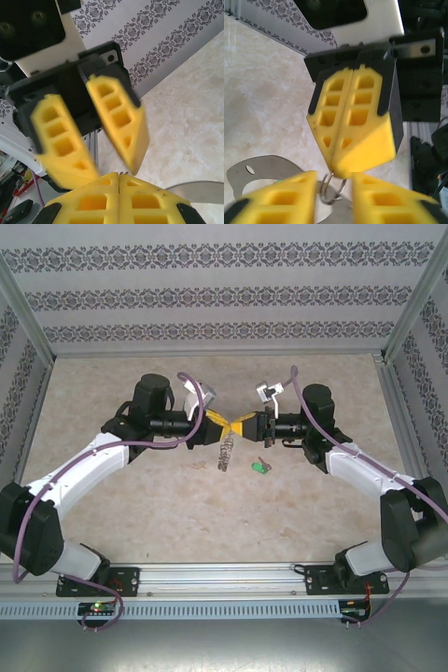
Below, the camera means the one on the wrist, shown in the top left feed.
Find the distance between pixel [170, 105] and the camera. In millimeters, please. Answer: Estimated at 550 mm.
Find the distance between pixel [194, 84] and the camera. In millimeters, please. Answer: Estimated at 540 mm.
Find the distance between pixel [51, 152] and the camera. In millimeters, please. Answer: Estimated at 102 mm.
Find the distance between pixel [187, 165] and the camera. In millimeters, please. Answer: Estimated at 368 mm.
